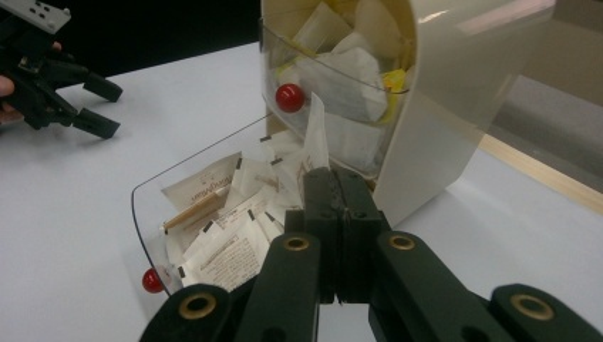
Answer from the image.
Query: What's the red knob's width (centimeters)?
Result: 1.7
Query: How much distance separates the camera from the red knob (centimeters)?
Result: 17.8
